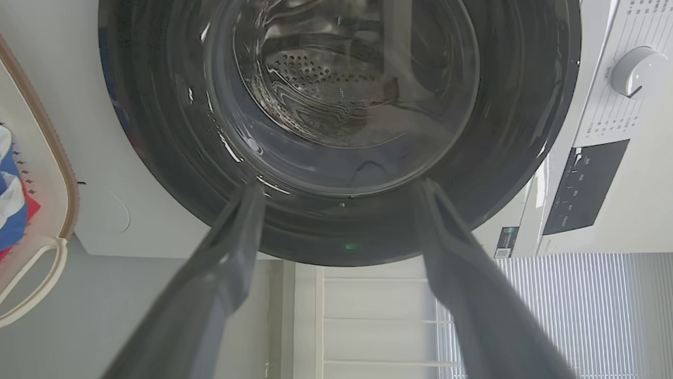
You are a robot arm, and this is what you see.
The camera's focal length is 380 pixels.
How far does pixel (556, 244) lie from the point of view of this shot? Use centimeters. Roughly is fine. 59 cm
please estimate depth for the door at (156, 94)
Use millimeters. 421 mm
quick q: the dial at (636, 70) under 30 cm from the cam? no
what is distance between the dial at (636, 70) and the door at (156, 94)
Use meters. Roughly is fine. 0.54 m
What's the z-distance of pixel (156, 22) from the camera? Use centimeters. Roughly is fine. 38 cm
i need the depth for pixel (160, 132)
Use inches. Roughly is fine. 17 in
